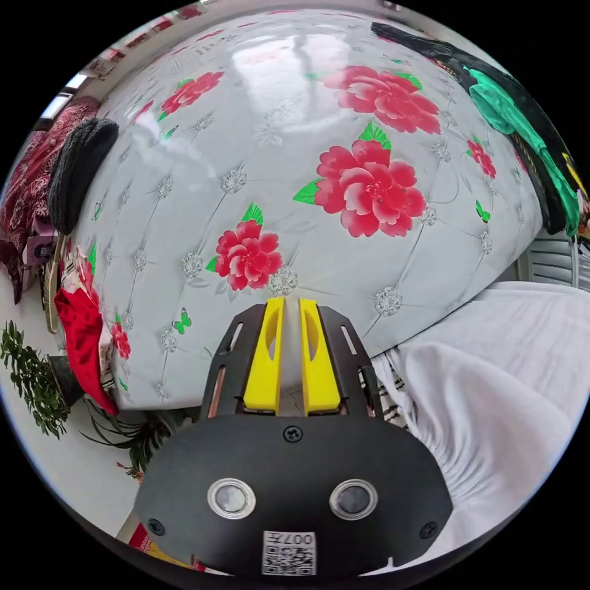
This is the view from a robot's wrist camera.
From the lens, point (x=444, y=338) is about 12.7 cm away.
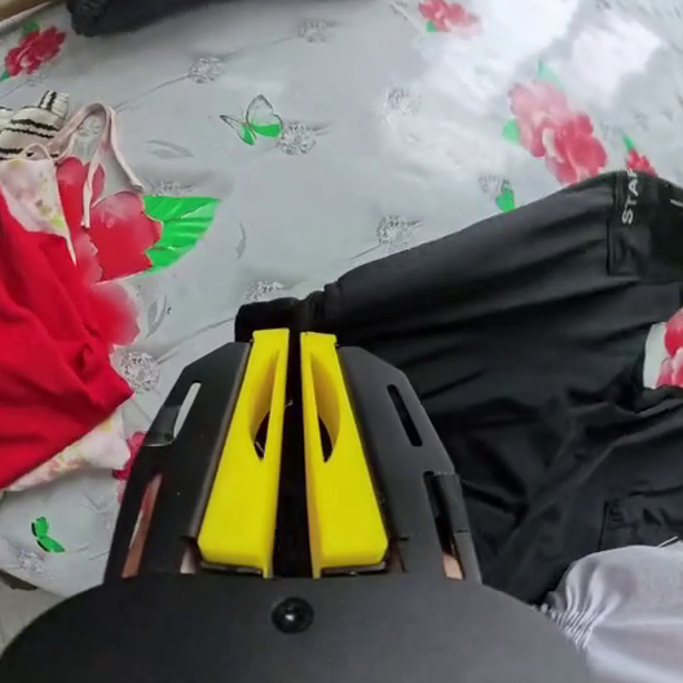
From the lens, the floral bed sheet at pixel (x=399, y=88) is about 24.1 cm away.
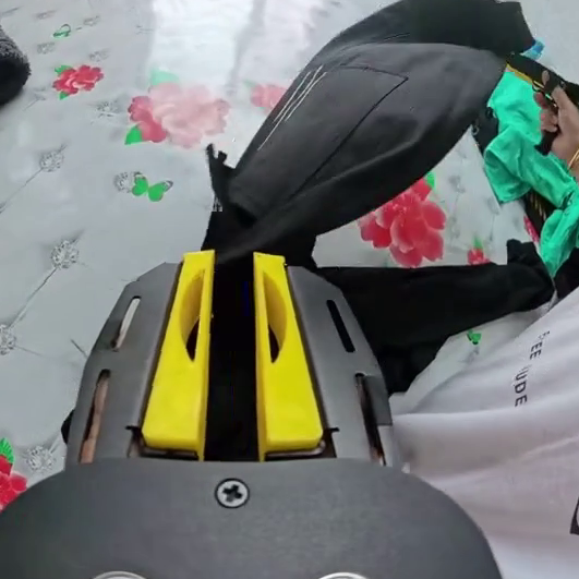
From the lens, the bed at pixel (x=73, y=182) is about 23.8 cm away.
